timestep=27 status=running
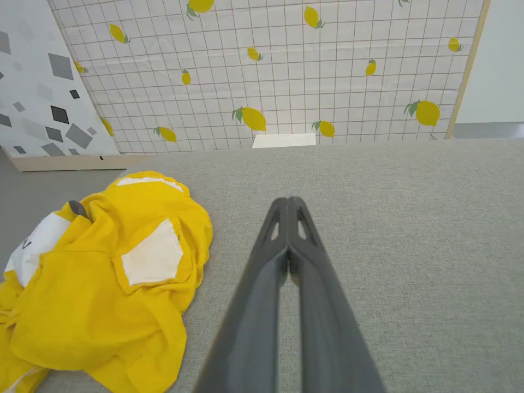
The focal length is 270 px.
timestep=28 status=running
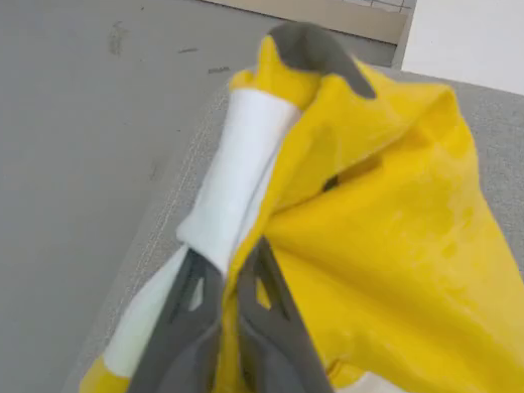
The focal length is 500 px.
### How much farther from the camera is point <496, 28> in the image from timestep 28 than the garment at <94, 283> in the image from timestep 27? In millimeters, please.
537 mm

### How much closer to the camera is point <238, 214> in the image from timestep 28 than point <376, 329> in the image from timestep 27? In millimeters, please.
98 mm

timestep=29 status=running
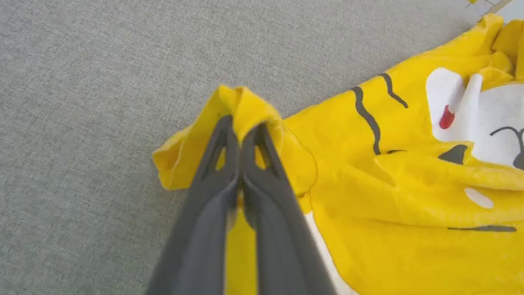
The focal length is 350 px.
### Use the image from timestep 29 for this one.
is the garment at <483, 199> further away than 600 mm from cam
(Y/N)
N

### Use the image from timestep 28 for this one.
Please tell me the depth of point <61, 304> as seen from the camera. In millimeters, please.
626 mm

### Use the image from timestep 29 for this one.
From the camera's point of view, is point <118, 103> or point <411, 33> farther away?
point <411, 33>

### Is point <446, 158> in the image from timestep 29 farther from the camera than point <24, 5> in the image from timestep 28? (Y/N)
N

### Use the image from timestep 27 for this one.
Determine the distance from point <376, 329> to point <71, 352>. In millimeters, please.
213 mm

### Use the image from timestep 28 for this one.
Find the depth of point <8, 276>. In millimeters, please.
641 mm

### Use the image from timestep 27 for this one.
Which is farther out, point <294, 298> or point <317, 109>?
point <317, 109>

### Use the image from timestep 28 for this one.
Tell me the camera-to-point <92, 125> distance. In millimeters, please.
786 mm

